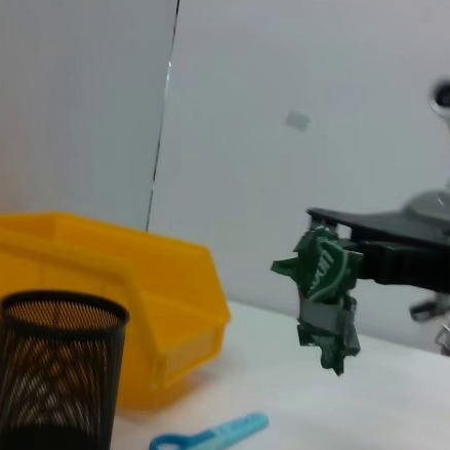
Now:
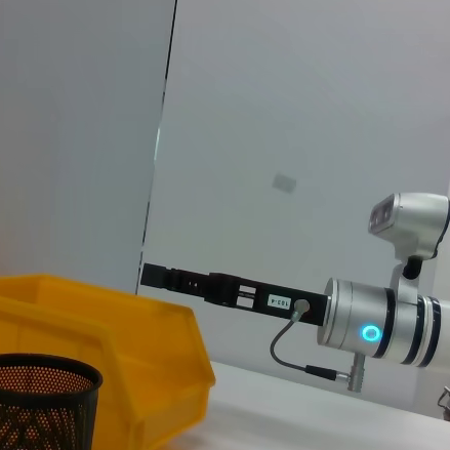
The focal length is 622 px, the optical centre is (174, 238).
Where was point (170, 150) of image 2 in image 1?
[182, 85]
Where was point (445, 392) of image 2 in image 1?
[443, 329]
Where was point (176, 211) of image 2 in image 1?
[188, 149]
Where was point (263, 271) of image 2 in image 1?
[275, 210]
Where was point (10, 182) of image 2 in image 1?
[25, 119]
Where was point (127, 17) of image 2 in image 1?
out of view
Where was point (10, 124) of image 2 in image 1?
[24, 58]
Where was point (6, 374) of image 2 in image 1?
[35, 310]
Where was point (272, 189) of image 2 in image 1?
[286, 126]
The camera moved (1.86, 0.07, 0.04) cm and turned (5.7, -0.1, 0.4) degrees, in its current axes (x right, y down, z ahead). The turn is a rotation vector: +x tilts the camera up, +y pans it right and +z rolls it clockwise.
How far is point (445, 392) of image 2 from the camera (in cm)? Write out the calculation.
In image 1: (443, 329)
Lens distortion: small
Without the rotation = (443, 329) rotated by (-5.7, 0.1, -0.4) degrees = (450, 392)
Shift in x = 450 - 445 = 5 px, too small to triangulate
Depth by eye ≈ 203.0 cm
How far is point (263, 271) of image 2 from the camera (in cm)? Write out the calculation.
In image 1: (275, 210)
Lens distortion: small
Without the rotation = (275, 210) rotated by (-5.7, 0.1, -0.4) degrees = (276, 271)
Shift in x = 276 - 263 = 13 px
Pixels from centre = 276 - 174 = 102 px
Depth = (focal length · move right - pixels from centre · move ahead) / shift = (622 · 1.86 - 102 · 0.04) / 13 = (1156.92 - 4.08) / 13 = 1152.84 / 13 = 88.7 cm
